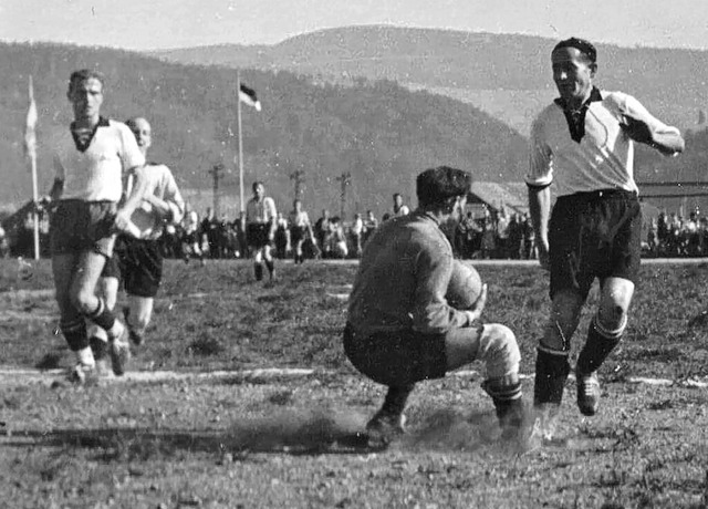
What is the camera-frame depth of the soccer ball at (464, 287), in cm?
764.8
